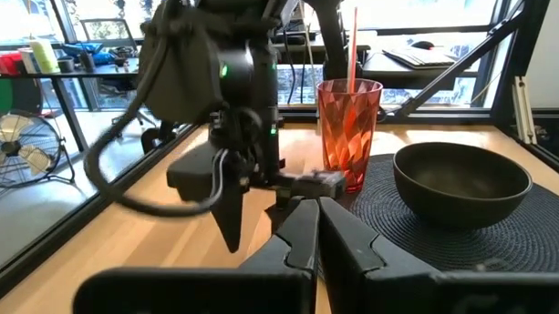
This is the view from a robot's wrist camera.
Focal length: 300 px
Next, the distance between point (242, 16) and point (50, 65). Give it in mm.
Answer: 2341
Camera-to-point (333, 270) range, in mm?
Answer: 77
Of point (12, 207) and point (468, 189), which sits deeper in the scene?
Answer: point (12, 207)
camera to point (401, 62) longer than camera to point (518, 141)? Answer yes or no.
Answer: Yes
